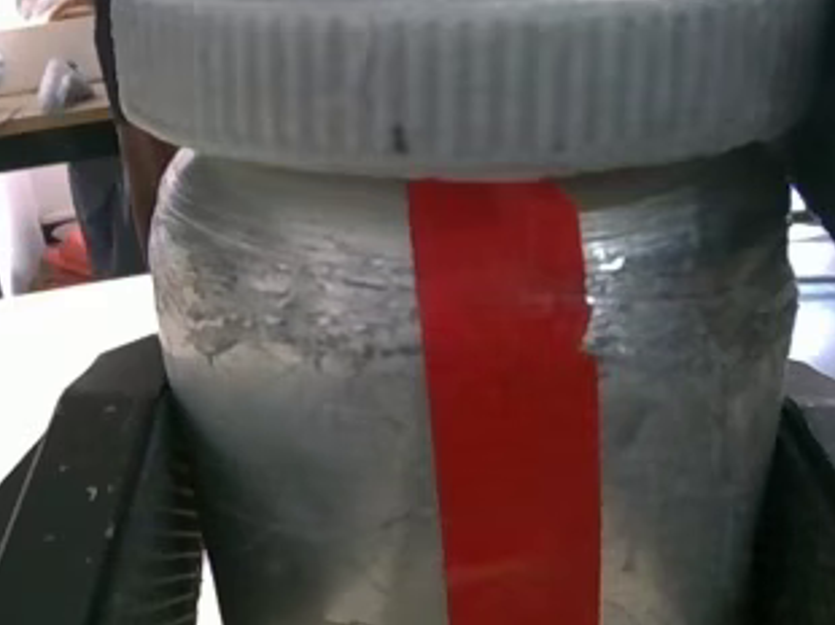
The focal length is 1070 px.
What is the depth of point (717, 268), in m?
0.06
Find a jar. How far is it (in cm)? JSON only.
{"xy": [472, 537], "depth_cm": 6.7}
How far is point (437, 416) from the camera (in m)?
0.07
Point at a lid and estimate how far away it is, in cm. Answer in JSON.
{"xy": [472, 49], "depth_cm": 5.7}
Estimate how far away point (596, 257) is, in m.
0.06
